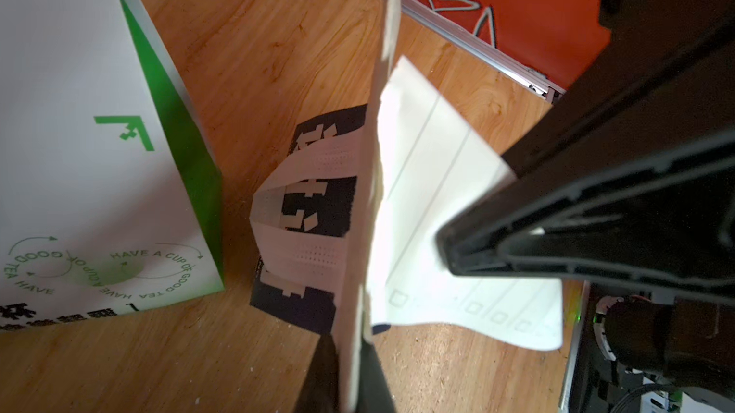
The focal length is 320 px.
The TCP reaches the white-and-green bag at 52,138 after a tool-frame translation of 122 mm left, 37 mm up and 63 mm forward.
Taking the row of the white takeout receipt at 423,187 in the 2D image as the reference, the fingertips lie below it.
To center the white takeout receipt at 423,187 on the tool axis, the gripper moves 20 mm right and 46 mm up.
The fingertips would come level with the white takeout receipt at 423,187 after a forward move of 9 mm.
